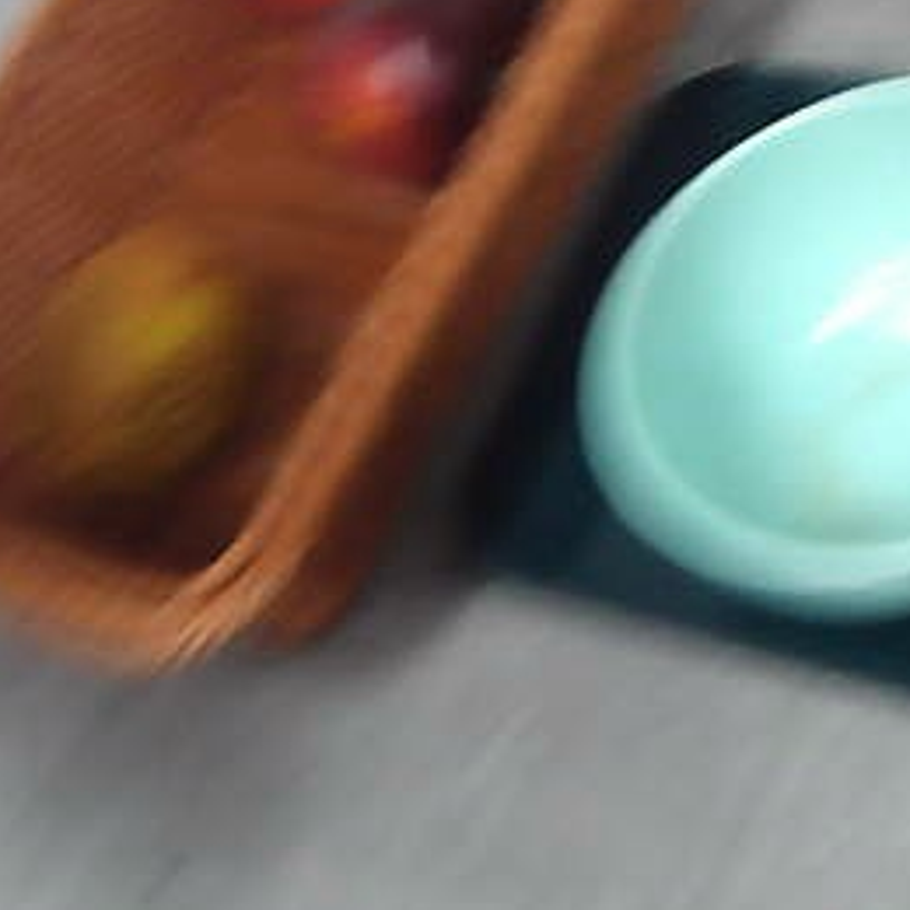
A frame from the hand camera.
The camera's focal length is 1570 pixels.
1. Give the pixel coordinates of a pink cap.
no pink cap in this image
2. From this vantage point, how far off is the bowl near [894, 327]? Answer in centimetres. A rough figure will do. Don't use digits.
thirty-eight centimetres
